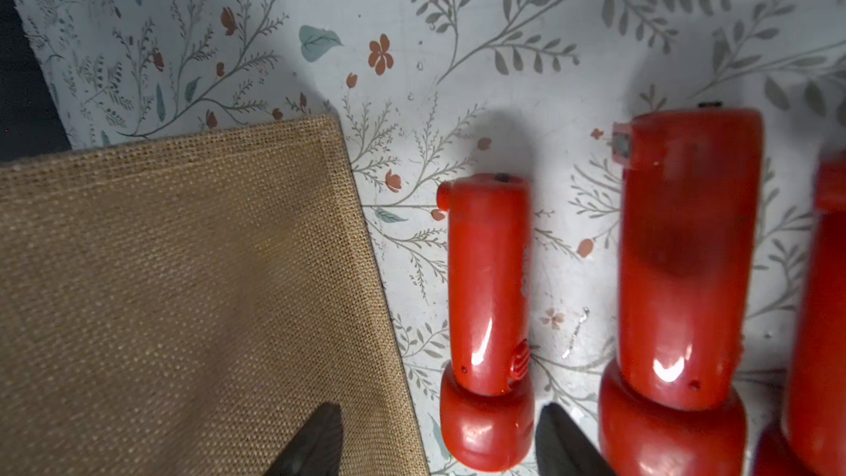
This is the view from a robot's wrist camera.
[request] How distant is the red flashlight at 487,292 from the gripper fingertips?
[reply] 57 millimetres.
